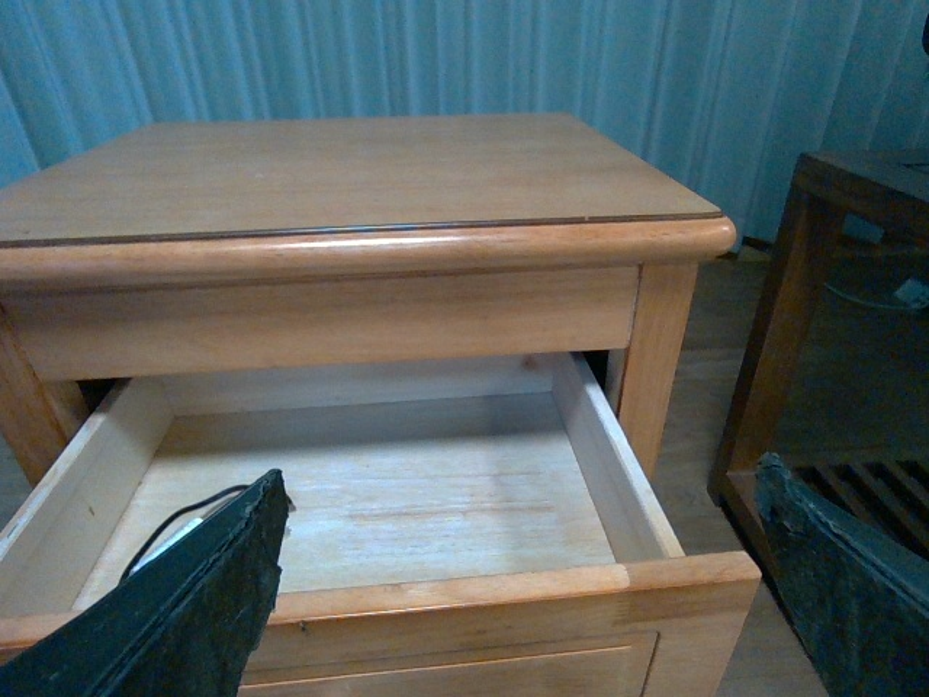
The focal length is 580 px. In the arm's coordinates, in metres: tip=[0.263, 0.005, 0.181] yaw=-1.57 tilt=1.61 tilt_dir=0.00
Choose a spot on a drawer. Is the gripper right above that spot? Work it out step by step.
Drawer: at (608, 481)
Spot straight below the gripper: below the picture
Gap right in the picture ≈ 0.078 m
Gap up in the picture ≈ 0.217 m
Picture right, in the arm's axes = (cos(yaw), sin(yaw)) = (cos(-1.57), sin(-1.57)) = (0.001, -1.000)
Picture up, in the arm's axes = (-sin(yaw), cos(yaw)) = (1.000, 0.001)
Move = gap right * picture right + gap up * picture up = 0.078 * (0.001, -1.000) + 0.217 * (1.000, 0.001) = (0.217, -0.078) m
Target = tip + move = (0.263, 0.005) + (0.217, -0.078) = (0.480, -0.073) m
Length of the move = sqrt(0.217^2 + (-0.078)^2) = 0.231 m
Lined up (within 0.02 m)? 0.231 >= 0.02, so no
